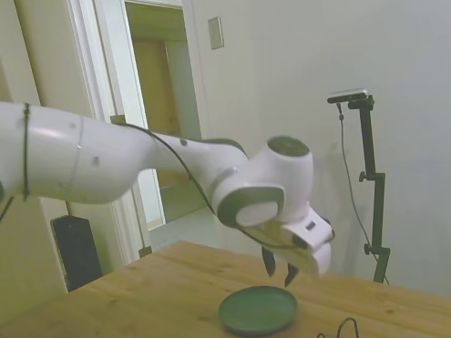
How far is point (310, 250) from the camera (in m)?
0.623
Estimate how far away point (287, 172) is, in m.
0.552
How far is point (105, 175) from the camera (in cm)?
42.6
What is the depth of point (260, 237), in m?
0.724
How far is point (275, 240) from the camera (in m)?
0.692
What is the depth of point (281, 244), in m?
0.685
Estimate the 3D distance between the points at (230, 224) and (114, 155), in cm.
21.5
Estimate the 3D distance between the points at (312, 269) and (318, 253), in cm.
4.9
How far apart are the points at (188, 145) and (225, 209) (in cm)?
13.2
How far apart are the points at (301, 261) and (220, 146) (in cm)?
25.8
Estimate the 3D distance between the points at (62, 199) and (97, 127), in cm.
9.7
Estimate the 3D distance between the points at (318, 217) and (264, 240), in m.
0.130
